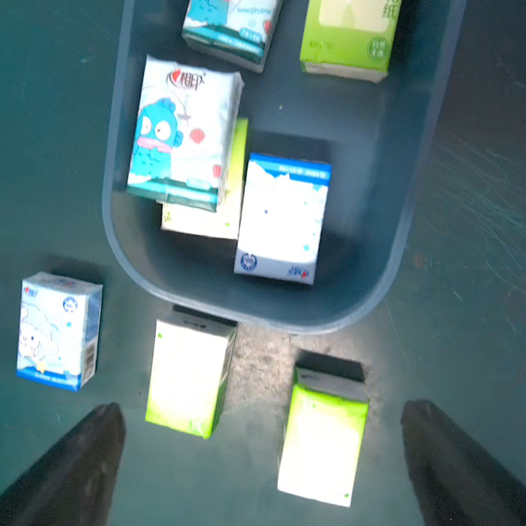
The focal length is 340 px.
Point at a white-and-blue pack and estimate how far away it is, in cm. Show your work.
Pixel: (283, 218)
Edge pixels: (240, 211), (322, 224)
Size in the image = √((322 − 240)² + (224 − 211)²) = 83 px
Physical size ≈ 5.3 cm
Distance = focal length × physical size ÷ size in the image = 340 × 5.3 ÷ 83 = 21.7 cm
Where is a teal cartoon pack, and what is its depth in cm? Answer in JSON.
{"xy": [181, 135], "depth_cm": 19.0}
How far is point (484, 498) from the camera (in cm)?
6.4
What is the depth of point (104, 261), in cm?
26.6
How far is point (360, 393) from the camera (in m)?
0.236
